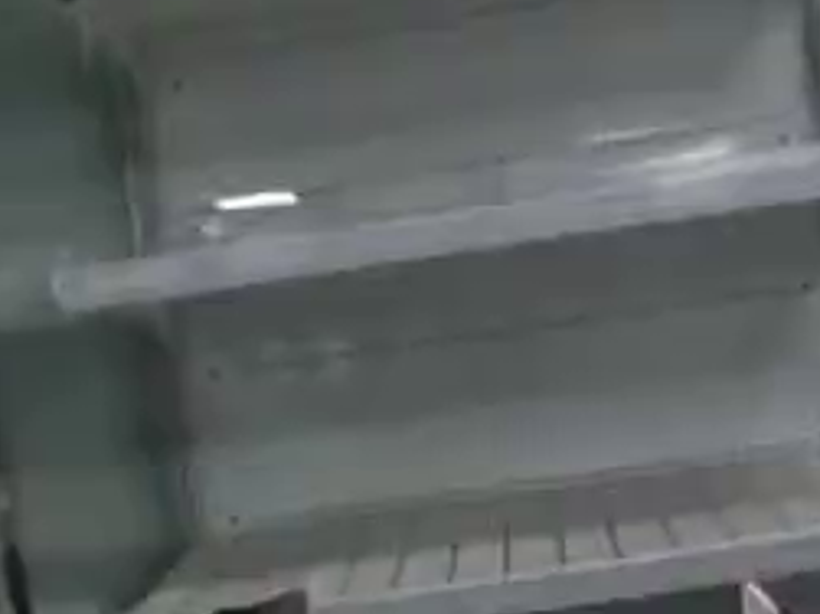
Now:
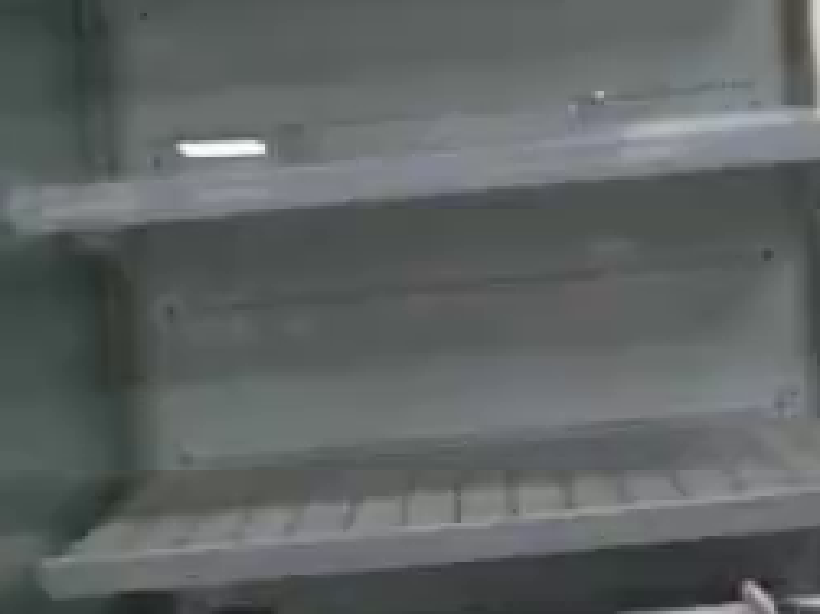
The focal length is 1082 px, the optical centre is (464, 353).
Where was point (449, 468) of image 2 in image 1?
[495, 518]
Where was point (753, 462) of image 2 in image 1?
[801, 498]
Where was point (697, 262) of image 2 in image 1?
[733, 299]
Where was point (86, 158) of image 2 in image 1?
[124, 226]
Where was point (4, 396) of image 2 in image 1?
[56, 470]
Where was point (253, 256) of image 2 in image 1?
[291, 316]
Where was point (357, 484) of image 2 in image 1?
[405, 539]
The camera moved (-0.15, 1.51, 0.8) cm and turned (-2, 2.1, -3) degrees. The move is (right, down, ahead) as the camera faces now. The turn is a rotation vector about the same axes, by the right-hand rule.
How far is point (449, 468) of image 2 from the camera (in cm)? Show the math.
Same point in image 1: (495, 518)
Lens distortion: small
Corrected for the turn = (495, 518) rotated by (2, -2.1, 3) degrees = (448, 480)
Disparity in y = 480 - 468 = 12 px
Pixels from centre = 480 - 353 = 127 px
Depth = (focal length * move down - pixels from centre * move ahead) / disparity = (1082 * 1.51 - 127 * 0.8) / 12 = (1633.82 - 101.6) / 12 = 1532.22 / 12 = 127.7 cm
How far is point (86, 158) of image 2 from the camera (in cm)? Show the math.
Same point in image 1: (124, 226)
Lens distortion: small
Corrected for the turn = (124, 226) rotated by (2, -2.1, 3) degrees = (86, 167)
Disparity in y = 167 - 158 = 9 px, too small to triangulate
Depth by eye ≈ 137.7 cm
